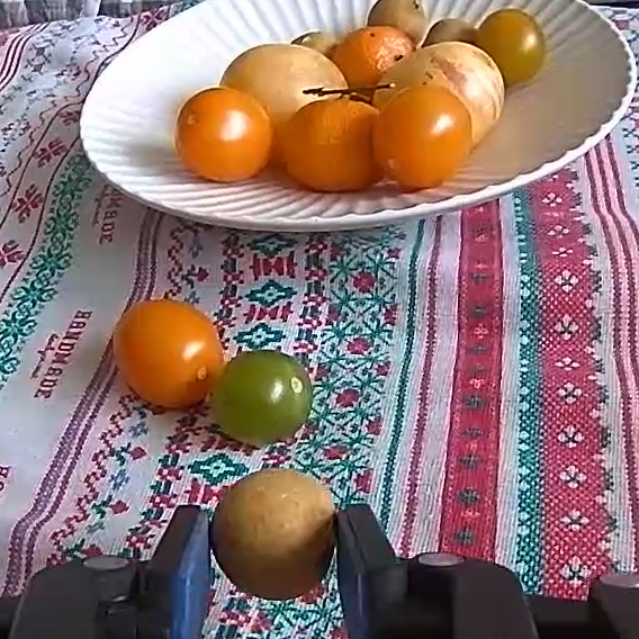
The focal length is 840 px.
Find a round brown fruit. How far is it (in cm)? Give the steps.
Position in the image: (275, 519)
Edge pixels: (270, 600), (274, 468)
Apparent size = sqrt((274 - 270)^2 + (600 - 468)^2) = 132 px
Physical size: about 2.3 cm
Depth = focal length * physical size / apparent size = 840 * 2.3 / 132 = 14.6 cm
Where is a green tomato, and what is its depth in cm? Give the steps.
Position in the image: (262, 397)
Edge pixels: (209, 398), (312, 398)
Apparent size = 312 - 209 = 103 px
Physical size: about 2.8 cm
Depth = focal length * physical size / apparent size = 840 * 2.8 / 103 = 22.8 cm
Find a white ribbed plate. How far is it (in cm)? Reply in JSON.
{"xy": [568, 107], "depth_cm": 27.9}
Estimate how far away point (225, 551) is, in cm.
13.7
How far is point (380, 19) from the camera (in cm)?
33.8
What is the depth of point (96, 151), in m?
0.29
